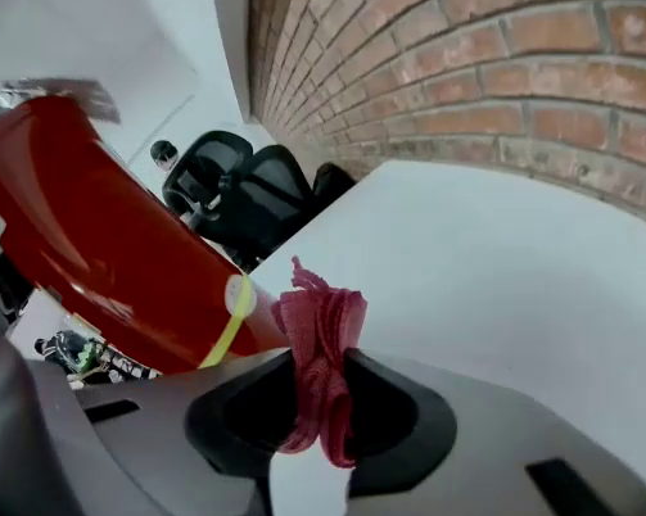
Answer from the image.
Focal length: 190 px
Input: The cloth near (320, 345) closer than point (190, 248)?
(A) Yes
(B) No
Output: A
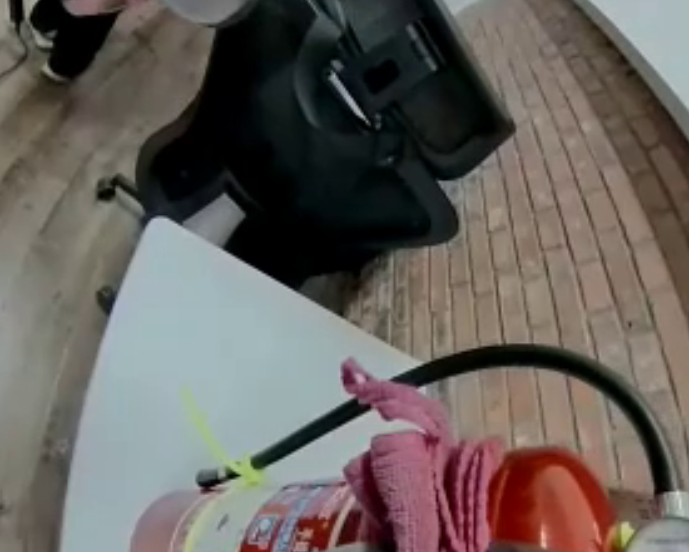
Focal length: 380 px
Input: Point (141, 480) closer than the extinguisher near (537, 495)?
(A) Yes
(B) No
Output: B
